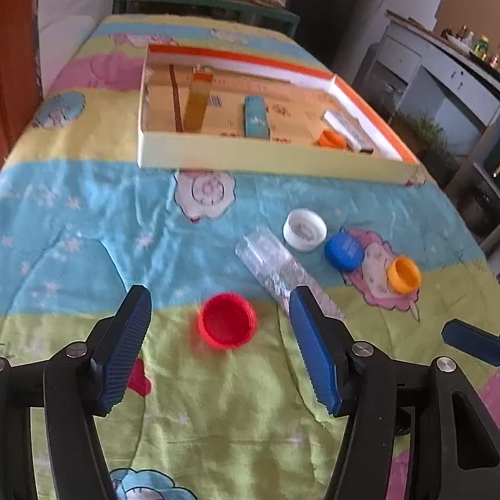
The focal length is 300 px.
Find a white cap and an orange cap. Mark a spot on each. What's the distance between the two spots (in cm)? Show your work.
White cap: at (304, 228), depth: about 21.2 cm
Orange cap: at (403, 275), depth: about 20.5 cm
Offset across the image: about 9.6 cm
Depth offset = 21.2 - 20.5 = 0.7 cm
Distance = sqrt(offset across the image^2 + depth offset^2) = sqrt(9.6^2 + 0.7^2) = 9.6 cm
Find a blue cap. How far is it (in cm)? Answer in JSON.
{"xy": [343, 250], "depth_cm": 19.7}
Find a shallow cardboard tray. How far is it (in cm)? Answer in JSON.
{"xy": [275, 161], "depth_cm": 24.5}
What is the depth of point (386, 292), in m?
0.195
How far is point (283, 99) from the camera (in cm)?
36.3
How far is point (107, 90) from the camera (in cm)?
29.9
